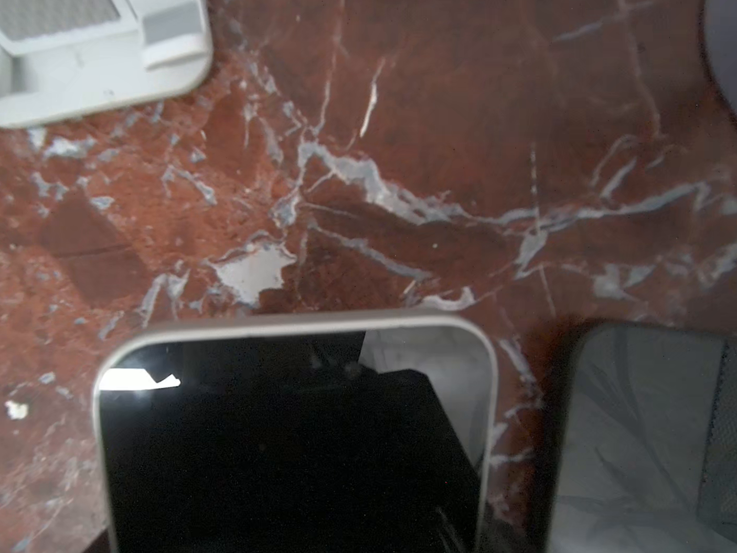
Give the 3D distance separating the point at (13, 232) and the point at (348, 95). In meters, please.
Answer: 0.101 m
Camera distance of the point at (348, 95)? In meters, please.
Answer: 0.100 m
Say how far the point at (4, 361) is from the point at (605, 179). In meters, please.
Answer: 0.174 m
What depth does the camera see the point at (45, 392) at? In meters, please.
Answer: 0.085 m
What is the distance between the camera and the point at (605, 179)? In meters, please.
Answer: 0.110 m
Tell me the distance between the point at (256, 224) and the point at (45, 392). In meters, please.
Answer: 0.076 m
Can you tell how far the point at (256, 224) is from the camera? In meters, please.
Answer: 0.095 m
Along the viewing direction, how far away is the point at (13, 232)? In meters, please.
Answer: 0.084 m
